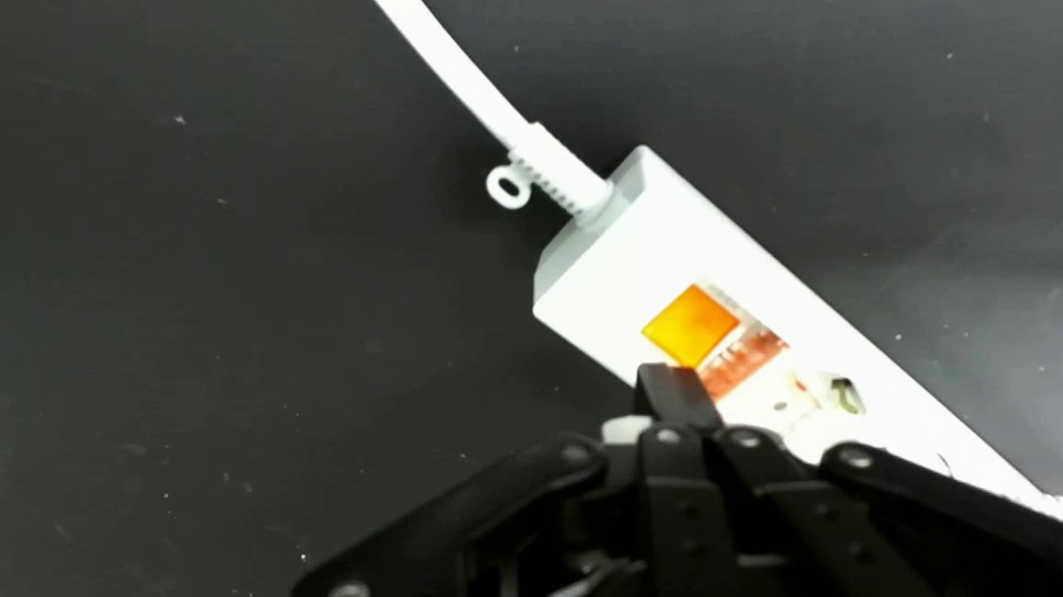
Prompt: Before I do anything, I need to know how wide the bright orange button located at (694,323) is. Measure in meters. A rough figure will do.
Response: 0.02 m

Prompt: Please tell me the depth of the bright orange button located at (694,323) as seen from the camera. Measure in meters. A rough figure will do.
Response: 0.19 m

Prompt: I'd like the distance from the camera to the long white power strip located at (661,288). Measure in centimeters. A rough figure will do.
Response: 19 cm

